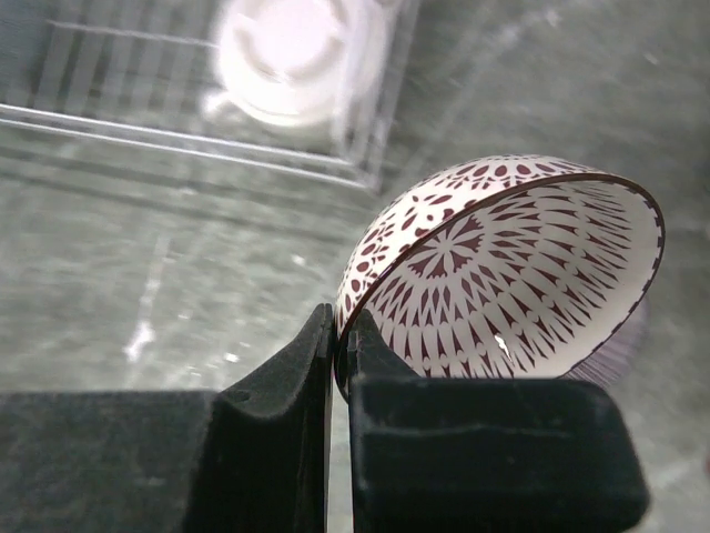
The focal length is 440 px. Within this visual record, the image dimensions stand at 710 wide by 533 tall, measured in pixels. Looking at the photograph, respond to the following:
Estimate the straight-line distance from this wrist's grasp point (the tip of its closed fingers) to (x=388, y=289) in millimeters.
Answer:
33

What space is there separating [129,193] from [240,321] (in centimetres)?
14.8

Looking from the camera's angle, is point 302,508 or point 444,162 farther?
point 444,162

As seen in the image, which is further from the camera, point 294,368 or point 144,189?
point 144,189

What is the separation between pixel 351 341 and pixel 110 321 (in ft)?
1.090

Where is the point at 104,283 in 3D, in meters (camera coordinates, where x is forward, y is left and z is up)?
(0.369, 0.220, -0.017)

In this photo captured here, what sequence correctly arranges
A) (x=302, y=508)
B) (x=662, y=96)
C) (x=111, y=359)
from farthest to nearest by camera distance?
1. (x=111, y=359)
2. (x=662, y=96)
3. (x=302, y=508)

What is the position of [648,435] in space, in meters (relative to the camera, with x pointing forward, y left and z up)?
(0.301, -0.199, -0.120)

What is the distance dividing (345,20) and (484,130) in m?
0.135

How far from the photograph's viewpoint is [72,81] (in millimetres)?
384

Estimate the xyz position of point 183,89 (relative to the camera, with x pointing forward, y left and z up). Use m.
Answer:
(0.368, 0.153, 0.148)

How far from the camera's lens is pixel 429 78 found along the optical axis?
0.338 meters

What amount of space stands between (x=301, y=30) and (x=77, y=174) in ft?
0.842

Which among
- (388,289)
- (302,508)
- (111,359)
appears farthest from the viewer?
(111,359)

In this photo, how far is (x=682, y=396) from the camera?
0.981ft

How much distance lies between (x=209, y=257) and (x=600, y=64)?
0.336 meters

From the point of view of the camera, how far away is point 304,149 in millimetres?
349

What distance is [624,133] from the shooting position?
0.315 m

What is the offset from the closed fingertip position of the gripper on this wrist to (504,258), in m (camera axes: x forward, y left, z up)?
(0.037, -0.063, 0.019)

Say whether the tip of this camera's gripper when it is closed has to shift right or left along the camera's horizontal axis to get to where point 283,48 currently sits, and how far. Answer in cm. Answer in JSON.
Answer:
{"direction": "left", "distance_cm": 4.3}

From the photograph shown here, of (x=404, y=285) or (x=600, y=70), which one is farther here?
(x=600, y=70)

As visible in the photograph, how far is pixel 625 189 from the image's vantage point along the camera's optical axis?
0.132 meters

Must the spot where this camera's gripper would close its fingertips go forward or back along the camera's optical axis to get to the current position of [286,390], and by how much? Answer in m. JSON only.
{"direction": "back", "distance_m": 0.070}

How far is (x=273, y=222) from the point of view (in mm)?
350

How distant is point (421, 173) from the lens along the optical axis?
1.099 feet

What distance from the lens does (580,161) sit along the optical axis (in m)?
0.318

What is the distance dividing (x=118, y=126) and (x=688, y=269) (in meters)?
0.464
